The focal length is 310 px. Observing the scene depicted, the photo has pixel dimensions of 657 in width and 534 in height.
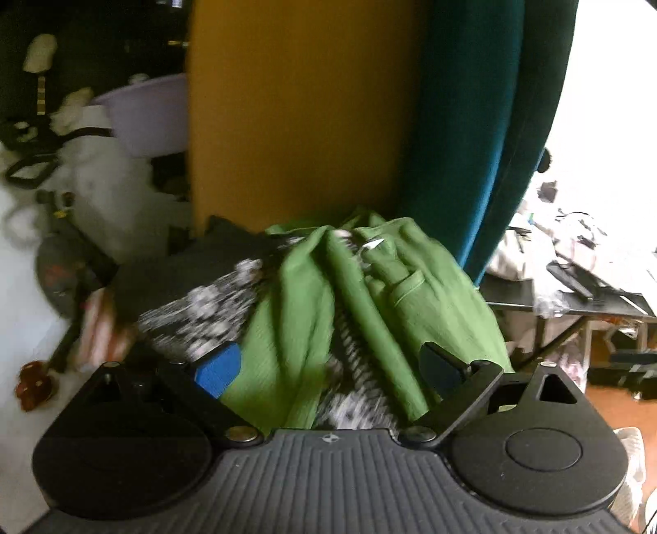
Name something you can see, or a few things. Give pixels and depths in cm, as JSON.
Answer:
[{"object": "green garment", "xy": [415, 304], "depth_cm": 19.1}]

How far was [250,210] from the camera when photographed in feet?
1.307

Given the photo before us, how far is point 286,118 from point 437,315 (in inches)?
10.76

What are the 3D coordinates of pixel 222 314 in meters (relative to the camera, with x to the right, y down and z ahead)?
(-0.075, 0.030, 0.203)

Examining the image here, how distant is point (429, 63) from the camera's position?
24.2 cm

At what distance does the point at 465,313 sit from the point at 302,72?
0.290m

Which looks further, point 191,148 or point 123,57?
point 123,57

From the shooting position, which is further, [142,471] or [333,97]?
[333,97]

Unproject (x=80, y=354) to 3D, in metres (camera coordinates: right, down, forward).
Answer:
(-0.230, 0.077, 0.205)

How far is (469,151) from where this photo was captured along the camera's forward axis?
264mm

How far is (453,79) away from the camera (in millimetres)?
227

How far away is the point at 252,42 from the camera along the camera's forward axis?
262mm

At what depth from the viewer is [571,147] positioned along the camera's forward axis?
824 mm

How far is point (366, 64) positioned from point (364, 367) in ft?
0.966

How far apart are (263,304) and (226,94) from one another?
10.33 inches

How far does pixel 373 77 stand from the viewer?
281 mm

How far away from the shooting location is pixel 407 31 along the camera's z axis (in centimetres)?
24.0

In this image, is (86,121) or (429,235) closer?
(429,235)
